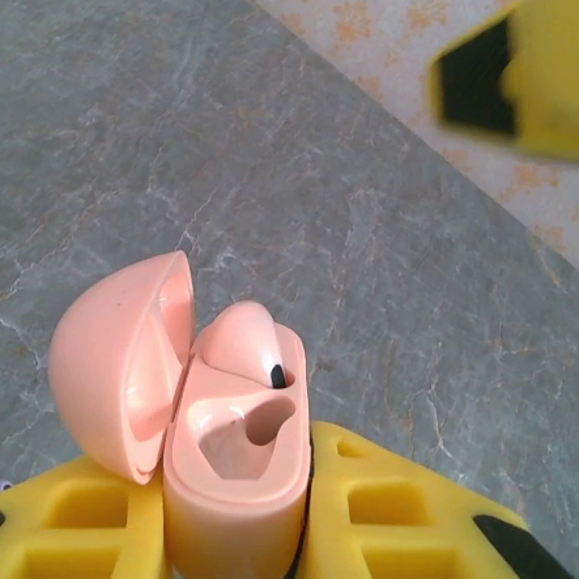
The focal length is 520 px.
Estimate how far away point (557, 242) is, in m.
0.599
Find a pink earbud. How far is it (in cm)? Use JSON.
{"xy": [247, 341], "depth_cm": 8.6}
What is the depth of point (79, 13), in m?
0.481
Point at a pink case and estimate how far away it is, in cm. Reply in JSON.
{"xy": [211, 454], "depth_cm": 7.5}
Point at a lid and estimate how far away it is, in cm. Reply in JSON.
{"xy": [120, 363], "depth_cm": 6.4}
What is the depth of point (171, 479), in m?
0.066
